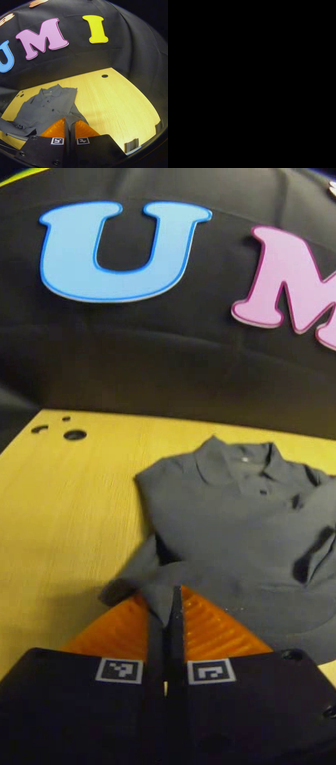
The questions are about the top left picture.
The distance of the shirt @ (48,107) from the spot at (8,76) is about 60 cm.
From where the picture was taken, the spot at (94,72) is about 68 cm away.
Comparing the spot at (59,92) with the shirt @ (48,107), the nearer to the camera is the shirt @ (48,107).
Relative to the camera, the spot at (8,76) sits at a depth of 44 cm.
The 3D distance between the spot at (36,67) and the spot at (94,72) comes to 52 cm.
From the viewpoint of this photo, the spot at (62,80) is 66 cm away.
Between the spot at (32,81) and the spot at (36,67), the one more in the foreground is the spot at (36,67).
